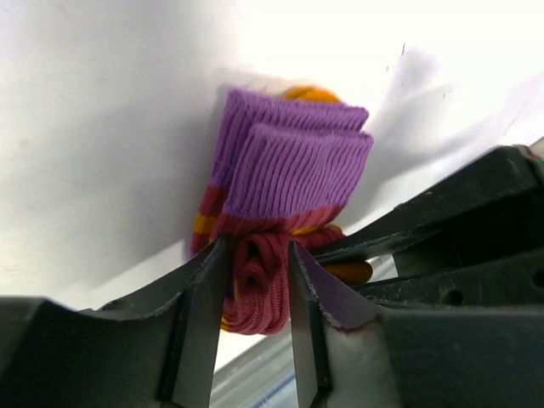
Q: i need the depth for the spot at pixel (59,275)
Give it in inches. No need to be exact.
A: ~5 inches
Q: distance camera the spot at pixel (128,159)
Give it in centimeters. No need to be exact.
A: ~13 centimeters
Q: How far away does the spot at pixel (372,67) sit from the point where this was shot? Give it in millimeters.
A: ~186 millimeters
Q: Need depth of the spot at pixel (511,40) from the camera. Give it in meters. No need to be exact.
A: ~0.27 meters
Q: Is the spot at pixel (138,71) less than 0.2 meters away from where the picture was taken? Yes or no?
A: yes
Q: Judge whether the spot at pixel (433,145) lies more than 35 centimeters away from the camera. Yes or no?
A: no
